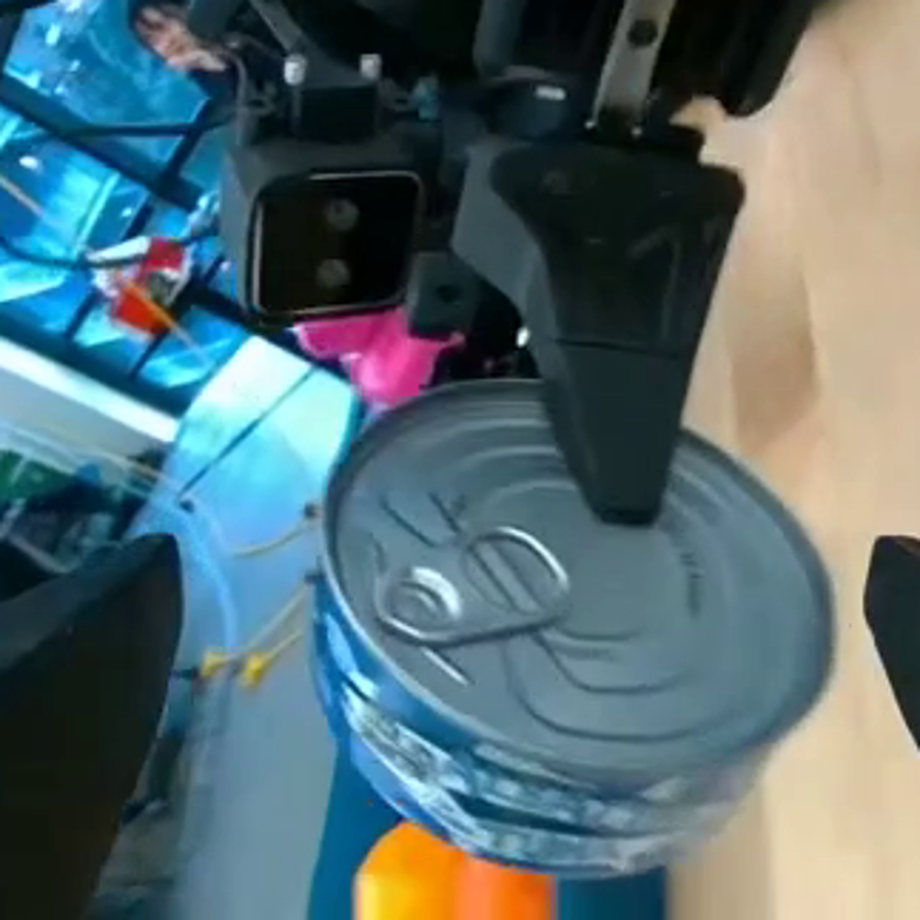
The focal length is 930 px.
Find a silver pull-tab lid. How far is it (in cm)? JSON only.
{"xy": [536, 593], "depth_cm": 14.1}
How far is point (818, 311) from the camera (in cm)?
45.6
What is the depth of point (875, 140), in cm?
48.2
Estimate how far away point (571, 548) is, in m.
0.148
